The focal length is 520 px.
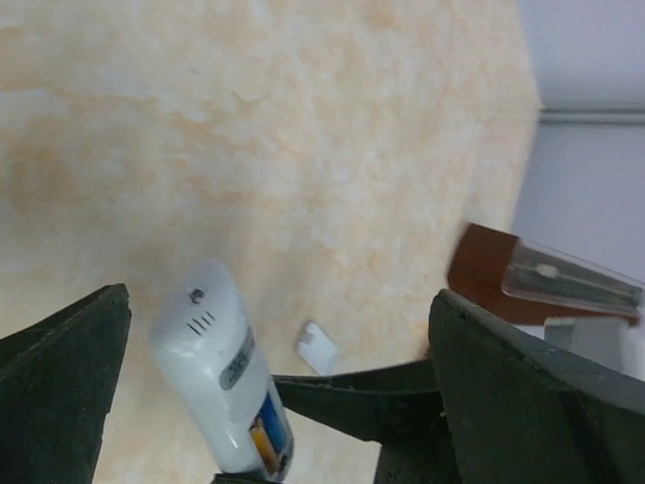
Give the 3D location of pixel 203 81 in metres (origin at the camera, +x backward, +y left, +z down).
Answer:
(-0.279, 0.066, -0.088)

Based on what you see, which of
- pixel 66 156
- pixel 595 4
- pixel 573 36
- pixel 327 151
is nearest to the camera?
pixel 66 156

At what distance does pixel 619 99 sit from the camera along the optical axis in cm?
87.6

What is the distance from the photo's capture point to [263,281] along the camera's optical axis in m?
0.352

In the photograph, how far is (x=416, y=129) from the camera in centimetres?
51.5

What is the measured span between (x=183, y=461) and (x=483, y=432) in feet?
0.830

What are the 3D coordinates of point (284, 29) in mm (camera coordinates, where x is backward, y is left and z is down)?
(-328, 25, -136)

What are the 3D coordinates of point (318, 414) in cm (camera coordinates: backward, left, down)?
(-26.8, 0.3, 8.9)

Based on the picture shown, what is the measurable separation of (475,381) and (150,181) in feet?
0.651

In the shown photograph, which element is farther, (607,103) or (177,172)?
(607,103)

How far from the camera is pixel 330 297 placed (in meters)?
0.430

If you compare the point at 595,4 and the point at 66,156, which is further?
the point at 595,4

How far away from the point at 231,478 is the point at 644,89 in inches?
34.48

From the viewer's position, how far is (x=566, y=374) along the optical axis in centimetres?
9.1

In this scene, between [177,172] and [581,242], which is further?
[581,242]

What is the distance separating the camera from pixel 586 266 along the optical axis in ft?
2.057

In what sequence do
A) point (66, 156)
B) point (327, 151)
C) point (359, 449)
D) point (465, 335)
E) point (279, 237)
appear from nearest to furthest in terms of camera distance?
point (465, 335), point (66, 156), point (279, 237), point (327, 151), point (359, 449)

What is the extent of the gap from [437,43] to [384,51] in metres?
0.113

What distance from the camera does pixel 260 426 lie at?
0.229m

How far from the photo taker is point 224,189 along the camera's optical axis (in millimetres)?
306

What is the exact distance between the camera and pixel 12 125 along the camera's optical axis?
0.650 feet

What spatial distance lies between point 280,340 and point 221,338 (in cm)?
19.0

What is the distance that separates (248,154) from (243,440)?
17.2cm
